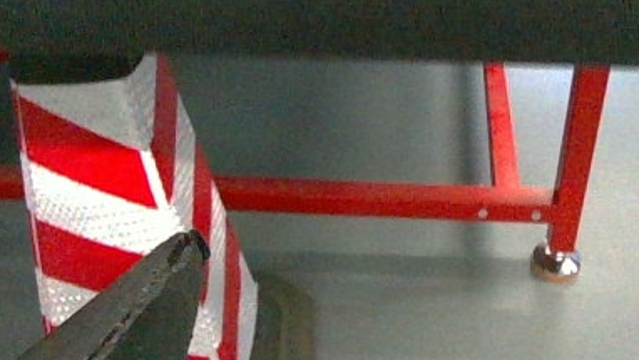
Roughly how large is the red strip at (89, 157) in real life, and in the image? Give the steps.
Actual size ~ 12.0 cm
Endpoints: (23, 127), (149, 186)
Apparent size = sqrt((149 - 23)**2 + (186 - 127)**2) = 139 px
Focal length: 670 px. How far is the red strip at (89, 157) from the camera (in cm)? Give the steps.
Distance from the camera = focal length * actual size / apparent size = 670 * 12.0 / 139 = 57.8 cm
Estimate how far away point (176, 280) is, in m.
0.094
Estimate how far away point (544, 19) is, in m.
0.186
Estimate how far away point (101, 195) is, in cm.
63.9
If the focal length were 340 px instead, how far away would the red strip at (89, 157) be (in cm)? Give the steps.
Distance from the camera = focal length * actual size / apparent size = 340 * 12.0 / 139 = 29.4 cm
